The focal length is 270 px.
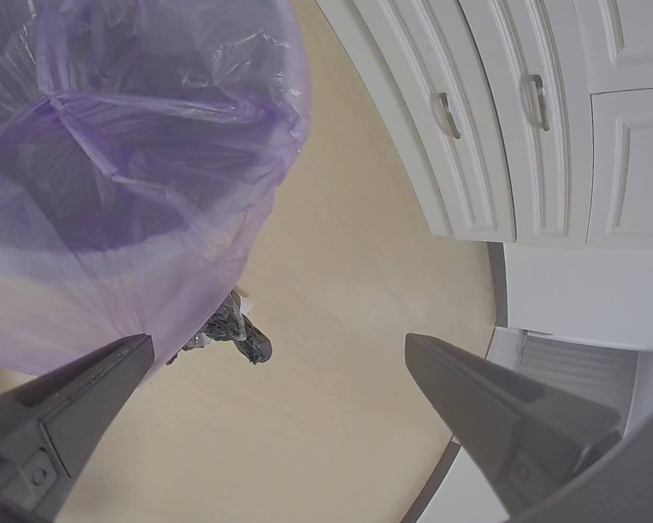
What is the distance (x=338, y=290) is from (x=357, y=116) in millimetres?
372

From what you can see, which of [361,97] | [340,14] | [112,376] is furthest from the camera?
[361,97]

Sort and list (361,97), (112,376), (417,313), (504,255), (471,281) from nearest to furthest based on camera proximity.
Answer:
(112,376) → (361,97) → (417,313) → (471,281) → (504,255)

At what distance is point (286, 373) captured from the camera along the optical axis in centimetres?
50.3

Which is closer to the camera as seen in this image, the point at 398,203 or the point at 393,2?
the point at 393,2

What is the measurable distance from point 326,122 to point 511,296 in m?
1.889

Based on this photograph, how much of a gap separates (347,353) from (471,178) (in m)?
0.495

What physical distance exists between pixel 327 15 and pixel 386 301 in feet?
2.263

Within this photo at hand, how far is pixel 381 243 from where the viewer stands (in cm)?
67.0

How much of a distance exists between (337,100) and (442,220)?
1.576 ft

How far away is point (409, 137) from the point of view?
0.619m

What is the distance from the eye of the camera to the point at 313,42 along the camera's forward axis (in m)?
0.431

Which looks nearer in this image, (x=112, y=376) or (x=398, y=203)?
(x=112, y=376)

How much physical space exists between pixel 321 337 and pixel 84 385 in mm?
526

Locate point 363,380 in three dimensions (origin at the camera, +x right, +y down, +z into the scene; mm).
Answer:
(99, 305, 708)

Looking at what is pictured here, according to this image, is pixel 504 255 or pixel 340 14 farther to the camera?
pixel 504 255

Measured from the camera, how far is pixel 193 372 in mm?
366

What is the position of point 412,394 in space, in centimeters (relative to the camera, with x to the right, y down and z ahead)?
(32.5, 49.0, 99.5)

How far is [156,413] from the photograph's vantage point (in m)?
0.331

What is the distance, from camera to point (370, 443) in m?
0.826

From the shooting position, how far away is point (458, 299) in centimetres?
120.5

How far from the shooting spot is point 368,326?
2.234ft

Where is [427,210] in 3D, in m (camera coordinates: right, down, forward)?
(0.301, -0.140, 0.795)
